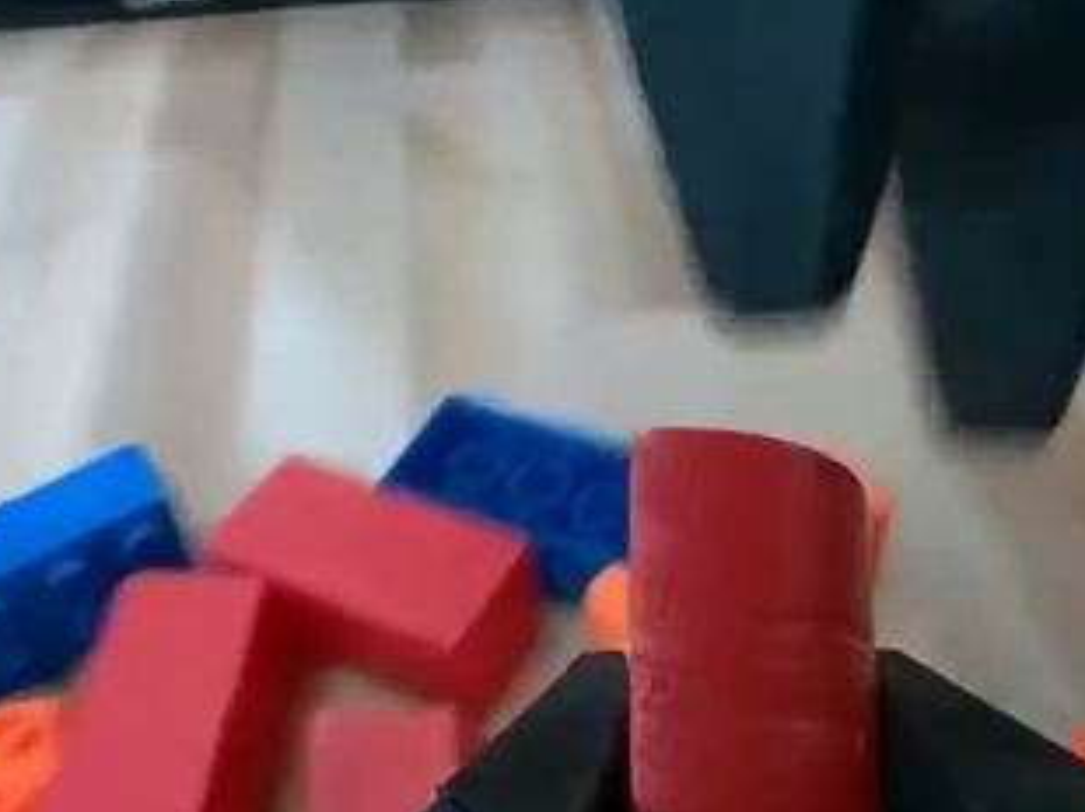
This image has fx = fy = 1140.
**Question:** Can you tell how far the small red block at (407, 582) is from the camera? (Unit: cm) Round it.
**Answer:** 22 cm

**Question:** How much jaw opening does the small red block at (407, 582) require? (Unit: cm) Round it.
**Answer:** 4 cm

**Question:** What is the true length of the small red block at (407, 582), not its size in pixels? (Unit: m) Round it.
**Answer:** 0.07 m

